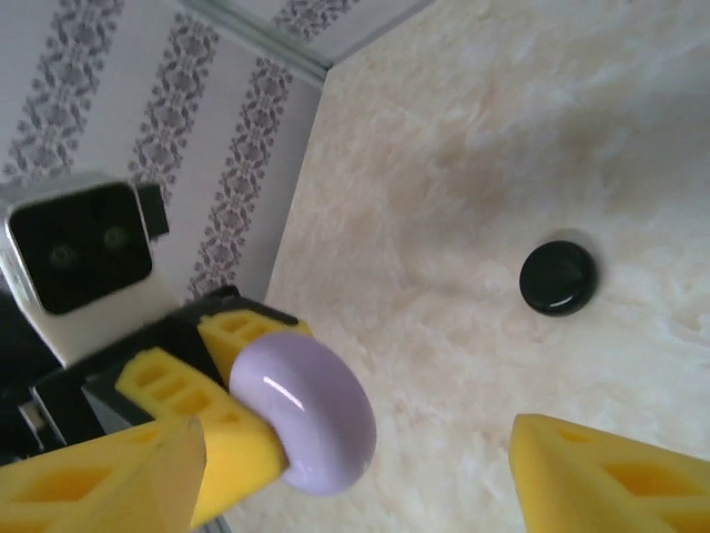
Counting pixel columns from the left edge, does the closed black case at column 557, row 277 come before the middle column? No
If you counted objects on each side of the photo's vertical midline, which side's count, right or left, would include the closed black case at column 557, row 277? Right
